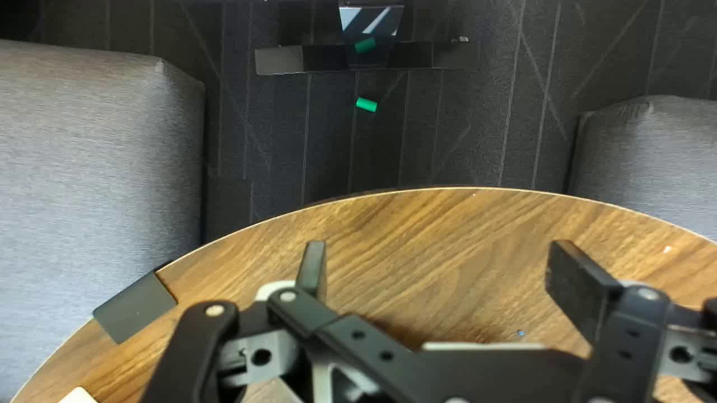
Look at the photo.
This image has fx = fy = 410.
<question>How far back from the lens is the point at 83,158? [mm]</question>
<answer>877 mm</answer>
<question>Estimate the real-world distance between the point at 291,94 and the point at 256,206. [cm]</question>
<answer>37.1 cm</answer>
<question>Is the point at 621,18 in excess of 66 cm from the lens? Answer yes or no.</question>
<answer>yes</answer>
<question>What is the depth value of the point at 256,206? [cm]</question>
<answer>131.4 cm</answer>
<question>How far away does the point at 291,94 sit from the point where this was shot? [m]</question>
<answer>1.254 m</answer>
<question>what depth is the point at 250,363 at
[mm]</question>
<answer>113 mm</answer>
